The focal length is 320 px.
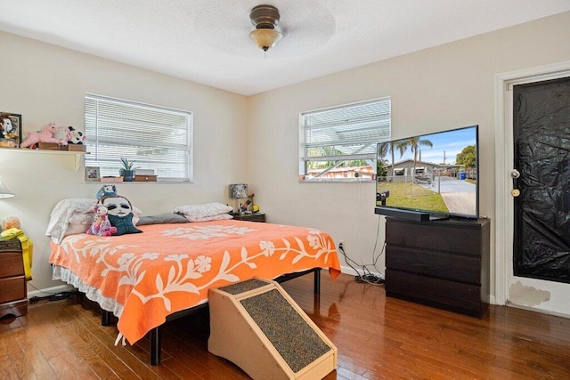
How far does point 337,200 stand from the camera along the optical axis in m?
4.04

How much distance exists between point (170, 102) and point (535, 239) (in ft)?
13.6

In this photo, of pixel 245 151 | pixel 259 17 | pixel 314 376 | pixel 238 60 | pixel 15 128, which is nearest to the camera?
pixel 314 376

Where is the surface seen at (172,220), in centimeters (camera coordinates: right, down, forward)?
(-127, 34, 368)

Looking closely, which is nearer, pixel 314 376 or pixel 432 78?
pixel 314 376

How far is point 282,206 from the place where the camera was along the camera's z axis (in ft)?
15.2

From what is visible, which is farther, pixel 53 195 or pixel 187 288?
pixel 53 195

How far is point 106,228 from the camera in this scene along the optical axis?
2.79 m

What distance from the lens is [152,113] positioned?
4.05 meters

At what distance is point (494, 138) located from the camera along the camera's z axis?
2.90 metres

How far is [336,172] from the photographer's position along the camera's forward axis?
4.19 metres

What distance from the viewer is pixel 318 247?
2986mm

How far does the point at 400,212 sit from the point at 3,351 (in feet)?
10.1

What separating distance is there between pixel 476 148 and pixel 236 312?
7.35ft

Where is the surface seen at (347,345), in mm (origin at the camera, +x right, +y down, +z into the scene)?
(416, 1031, 2150)

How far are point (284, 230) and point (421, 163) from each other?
1.41 metres

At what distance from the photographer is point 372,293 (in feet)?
10.5

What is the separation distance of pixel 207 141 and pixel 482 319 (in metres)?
3.71

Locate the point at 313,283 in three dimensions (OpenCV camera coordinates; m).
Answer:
(0.30, 0.98, 3.41)

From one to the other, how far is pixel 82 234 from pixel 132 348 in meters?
1.26

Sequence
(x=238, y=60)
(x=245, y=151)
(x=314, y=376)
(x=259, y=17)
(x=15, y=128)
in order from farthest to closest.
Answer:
(x=245, y=151), (x=238, y=60), (x=15, y=128), (x=259, y=17), (x=314, y=376)

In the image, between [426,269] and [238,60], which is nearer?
[426,269]

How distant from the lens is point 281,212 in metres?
4.64
